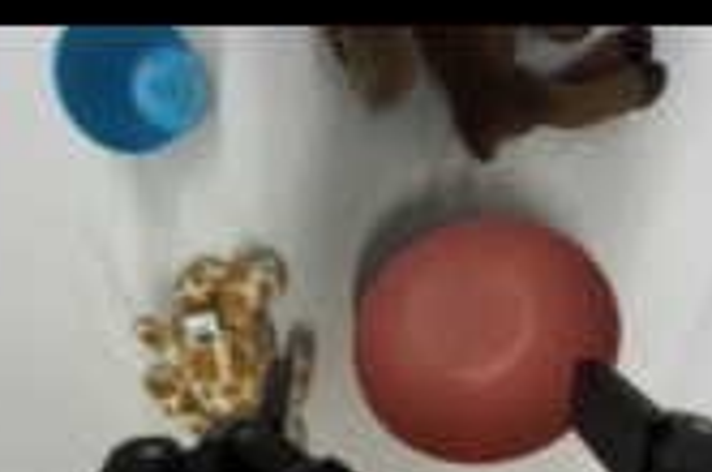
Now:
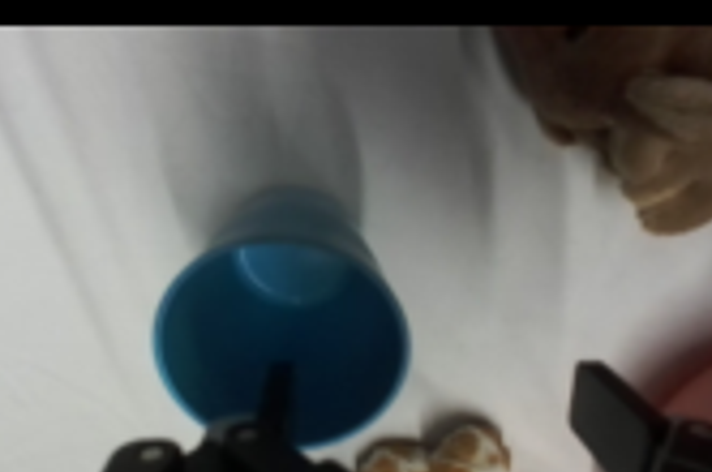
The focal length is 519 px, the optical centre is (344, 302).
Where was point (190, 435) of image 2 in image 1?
[64, 218]
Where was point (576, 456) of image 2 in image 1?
[340, 310]
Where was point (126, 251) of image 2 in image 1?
hidden
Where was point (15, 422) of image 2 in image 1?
out of view
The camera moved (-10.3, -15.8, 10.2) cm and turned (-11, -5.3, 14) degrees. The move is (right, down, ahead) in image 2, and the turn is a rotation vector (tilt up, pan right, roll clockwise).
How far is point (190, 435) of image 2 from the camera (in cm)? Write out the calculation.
Same point in image 1: (64, 218)
Lens distortion: small
With the camera's turn undone = (64, 218) rotated by (11, 5.3, -14) degrees = (90, 184)
Disparity in y = 184 − 435 = -251 px
Pixels from centre = 184 − 302 = -118 px
Depth = (focal length × move down − pixels from centre × move ahead) ÷ disparity = (519 × (-15.8) − (-118) × 10.2) ÷ (-251) = (-8200.2 − (-1203.6)) ÷ (-251) = -6996.6 ÷ (-251) = 27.9 cm
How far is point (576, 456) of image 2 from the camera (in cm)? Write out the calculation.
Same point in image 1: (340, 310)
Lens distortion: small
With the camera's turn undone = (340, 310) rotated by (11, 5.3, -14) degrees = (378, 205)
Disparity in y = 205 − 456 = -251 px
Pixels from centre = 205 − 302 = -97 px
Depth = (focal length × move down − pixels from centre × move ahead) ÷ disparity = (519 × (-15.8) − (-97) × 10.2) ÷ (-251) = (-8200.2 − (-989.4)) ÷ (-251) = -7210.8 ÷ (-251) = 28.7 cm
